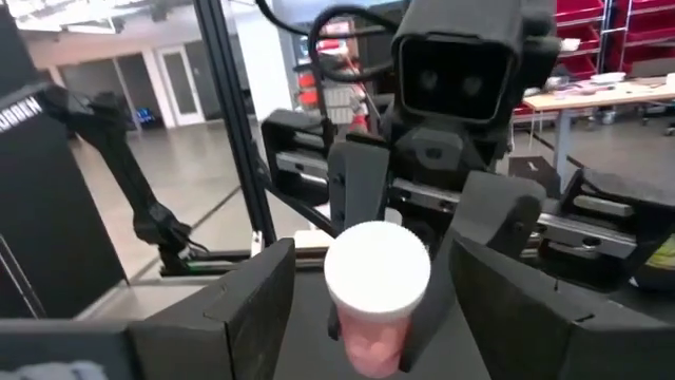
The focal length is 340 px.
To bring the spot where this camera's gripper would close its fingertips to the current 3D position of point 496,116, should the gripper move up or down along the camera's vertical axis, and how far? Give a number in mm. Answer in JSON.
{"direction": "up", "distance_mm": 52}

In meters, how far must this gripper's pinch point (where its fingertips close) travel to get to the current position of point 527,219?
0.071

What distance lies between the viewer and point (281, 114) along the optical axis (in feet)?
0.587

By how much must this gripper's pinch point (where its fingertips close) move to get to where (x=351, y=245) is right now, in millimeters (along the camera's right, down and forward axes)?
(-7, -4, -19)

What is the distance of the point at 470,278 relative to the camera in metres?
0.091

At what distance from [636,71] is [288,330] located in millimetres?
3063

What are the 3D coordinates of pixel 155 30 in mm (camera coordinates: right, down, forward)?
(-2458, -2169, 4529)

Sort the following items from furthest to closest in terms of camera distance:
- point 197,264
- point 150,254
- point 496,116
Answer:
1. point 150,254
2. point 197,264
3. point 496,116

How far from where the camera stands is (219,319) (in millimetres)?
58

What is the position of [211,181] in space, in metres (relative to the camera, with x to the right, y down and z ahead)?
(-1.526, -0.131, 4.077)

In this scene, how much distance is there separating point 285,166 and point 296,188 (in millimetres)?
20

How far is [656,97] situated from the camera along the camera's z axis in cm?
201.6

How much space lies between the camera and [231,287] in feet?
0.231

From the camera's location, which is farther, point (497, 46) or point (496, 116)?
point (496, 116)

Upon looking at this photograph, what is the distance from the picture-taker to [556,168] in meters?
2.619

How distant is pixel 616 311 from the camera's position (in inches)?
2.40

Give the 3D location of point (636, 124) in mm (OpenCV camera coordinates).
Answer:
(3374, -770, 3825)

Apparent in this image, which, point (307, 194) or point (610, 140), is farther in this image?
point (610, 140)

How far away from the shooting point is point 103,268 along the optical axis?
212.7 centimetres

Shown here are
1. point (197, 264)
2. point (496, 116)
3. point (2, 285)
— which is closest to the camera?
point (496, 116)

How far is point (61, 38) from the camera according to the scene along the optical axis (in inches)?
175.77

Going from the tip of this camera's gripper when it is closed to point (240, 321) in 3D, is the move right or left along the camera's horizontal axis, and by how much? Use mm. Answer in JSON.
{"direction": "left", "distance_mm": 29}

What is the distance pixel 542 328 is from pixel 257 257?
0.065m

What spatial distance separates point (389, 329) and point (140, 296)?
249.6 cm

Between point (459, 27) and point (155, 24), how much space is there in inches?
215.74

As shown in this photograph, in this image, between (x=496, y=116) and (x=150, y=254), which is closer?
(x=496, y=116)

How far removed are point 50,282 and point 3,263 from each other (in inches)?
9.74
